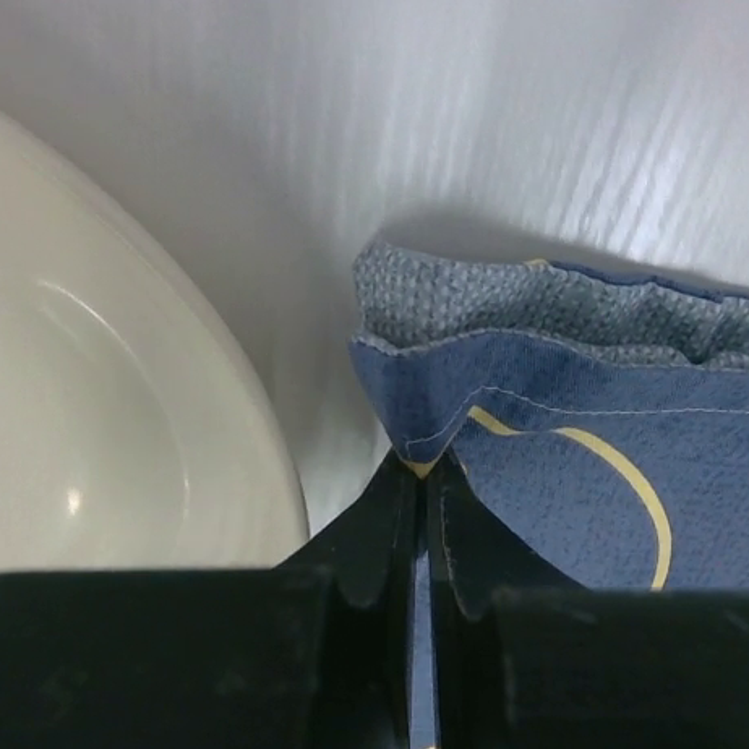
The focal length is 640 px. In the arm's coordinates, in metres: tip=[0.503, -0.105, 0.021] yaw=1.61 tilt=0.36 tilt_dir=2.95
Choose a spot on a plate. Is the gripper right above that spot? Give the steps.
Plate: at (83, 423)
Where the gripper would land: (422, 461)
Error right in the picture ~ -0.073 m
Error up in the picture ~ 0.017 m
Picture right, in the arm's axes = (cos(yaw), sin(yaw)) = (cos(1.61), sin(1.61)) = (-0.039, 0.999)
Picture up, in the arm's axes = (-sin(yaw), cos(yaw)) = (-0.999, -0.039)
Move = error right * picture right + error up * picture up = -0.073 * (-0.039, 0.999) + 0.017 * (-0.999, -0.039) = (-0.014, -0.074) m
Target = tip + move = (0.503, -0.105) + (-0.014, -0.074) = (0.489, -0.179) m
Length of the move = sqrt((-0.014)**2 + (-0.074)**2) = 0.075 m
Lined up (within 0.02 m)? 0.075 >= 0.02, so no
